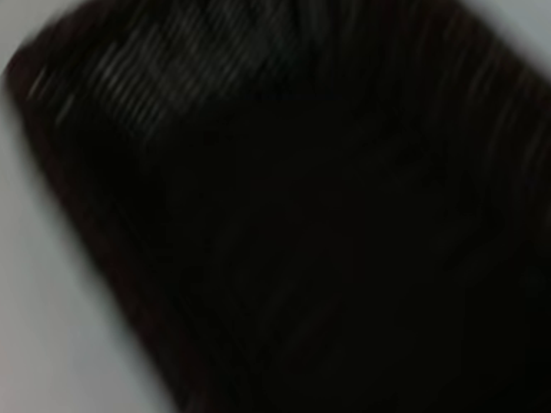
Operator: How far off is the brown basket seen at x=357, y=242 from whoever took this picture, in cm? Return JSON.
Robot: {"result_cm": 43.2}
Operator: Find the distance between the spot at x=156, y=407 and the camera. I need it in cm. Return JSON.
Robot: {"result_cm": 40.0}
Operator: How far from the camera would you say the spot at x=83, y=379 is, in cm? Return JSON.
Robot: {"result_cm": 41.4}
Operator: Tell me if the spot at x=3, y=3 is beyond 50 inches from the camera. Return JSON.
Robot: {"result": false}
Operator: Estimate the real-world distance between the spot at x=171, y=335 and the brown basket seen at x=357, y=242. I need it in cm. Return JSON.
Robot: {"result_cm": 13.2}
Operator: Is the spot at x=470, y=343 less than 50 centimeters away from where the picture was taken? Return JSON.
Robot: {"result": true}
